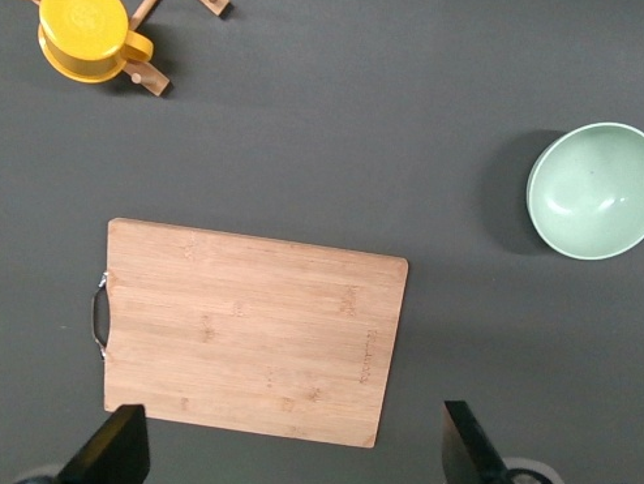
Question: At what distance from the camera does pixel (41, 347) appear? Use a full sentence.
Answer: Pixel (41, 347) sits 60.1 cm from the camera.

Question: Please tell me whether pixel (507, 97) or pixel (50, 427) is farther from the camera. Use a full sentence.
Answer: Of pixel (507, 97) and pixel (50, 427), the more remote from the camera is pixel (50, 427).

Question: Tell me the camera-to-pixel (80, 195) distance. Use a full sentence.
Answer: From the lens, pixel (80, 195) is about 55.5 cm away.

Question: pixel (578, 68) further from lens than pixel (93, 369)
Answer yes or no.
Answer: no

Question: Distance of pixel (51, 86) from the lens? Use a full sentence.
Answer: The z-distance from the camera to pixel (51, 86) is 52.9 cm.

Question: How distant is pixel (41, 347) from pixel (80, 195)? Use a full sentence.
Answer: The vector from pixel (80, 195) to pixel (41, 347) has a length of 19.6 cm.

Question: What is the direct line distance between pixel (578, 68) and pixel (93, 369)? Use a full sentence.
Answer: A string stretched from pixel (578, 68) to pixel (93, 369) would measure 63.4 cm.

